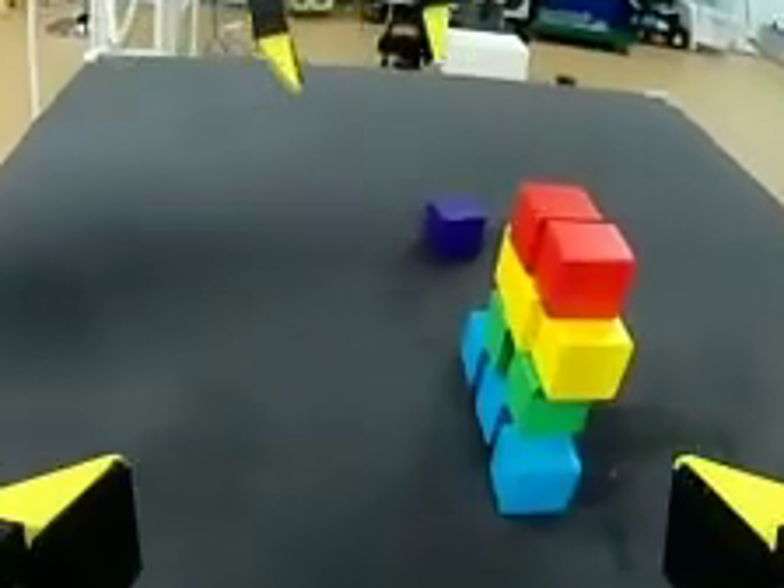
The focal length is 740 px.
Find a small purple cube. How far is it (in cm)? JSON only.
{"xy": [456, 225], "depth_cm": 48.1}
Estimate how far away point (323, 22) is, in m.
3.798
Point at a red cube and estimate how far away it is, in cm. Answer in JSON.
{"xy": [589, 267], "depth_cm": 28.0}
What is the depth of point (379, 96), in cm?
74.0
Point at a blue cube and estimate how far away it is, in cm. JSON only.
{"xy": [533, 463], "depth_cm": 29.8}
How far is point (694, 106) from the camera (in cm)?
340.5
